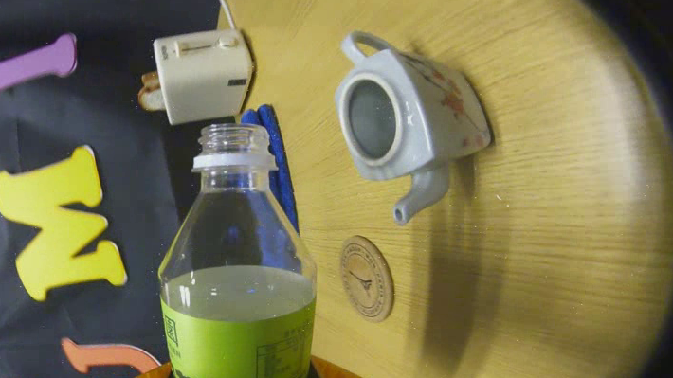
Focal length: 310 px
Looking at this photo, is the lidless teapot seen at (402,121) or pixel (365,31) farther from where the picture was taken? pixel (365,31)
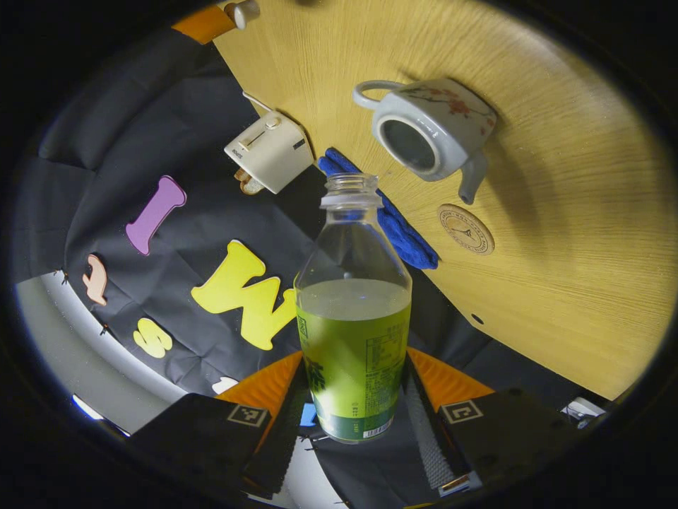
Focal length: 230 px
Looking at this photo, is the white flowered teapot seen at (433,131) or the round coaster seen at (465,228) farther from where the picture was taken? the round coaster
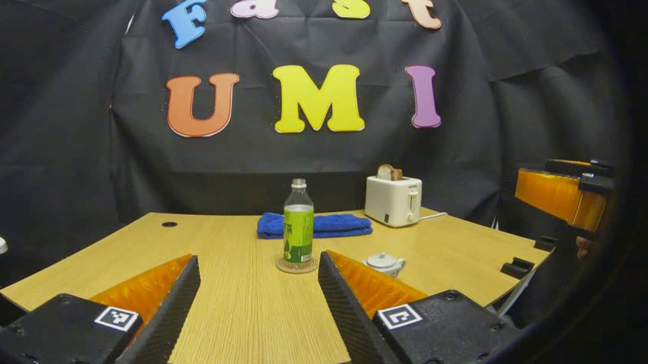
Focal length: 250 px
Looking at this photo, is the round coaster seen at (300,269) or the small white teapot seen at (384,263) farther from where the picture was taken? the round coaster
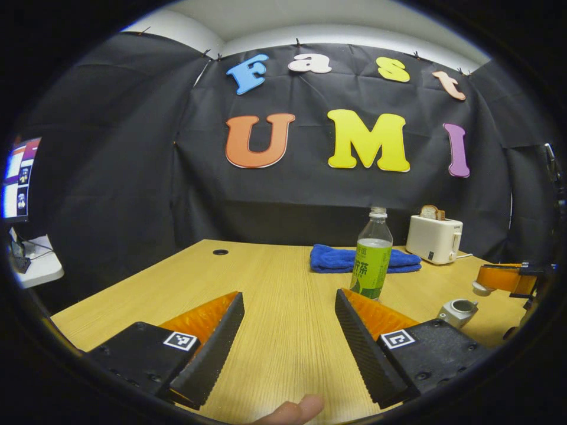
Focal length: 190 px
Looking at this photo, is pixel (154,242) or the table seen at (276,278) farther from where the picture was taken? pixel (154,242)
